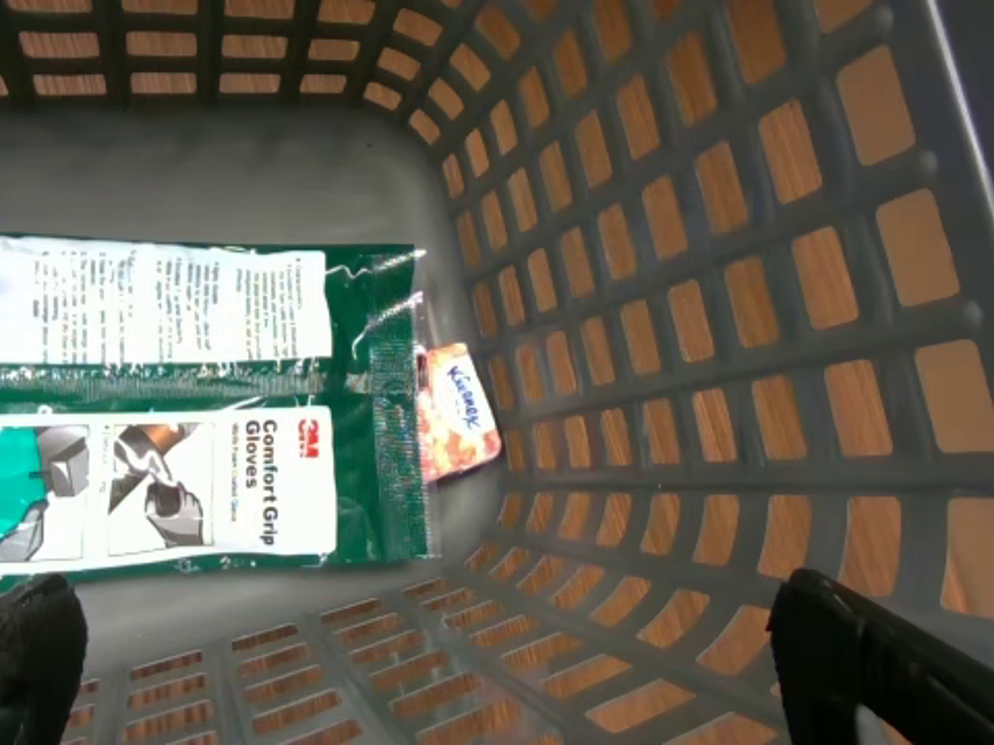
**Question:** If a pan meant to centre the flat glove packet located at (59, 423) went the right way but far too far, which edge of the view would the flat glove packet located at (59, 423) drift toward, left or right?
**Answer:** Right

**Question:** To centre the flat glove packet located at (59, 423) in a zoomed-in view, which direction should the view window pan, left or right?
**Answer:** Left

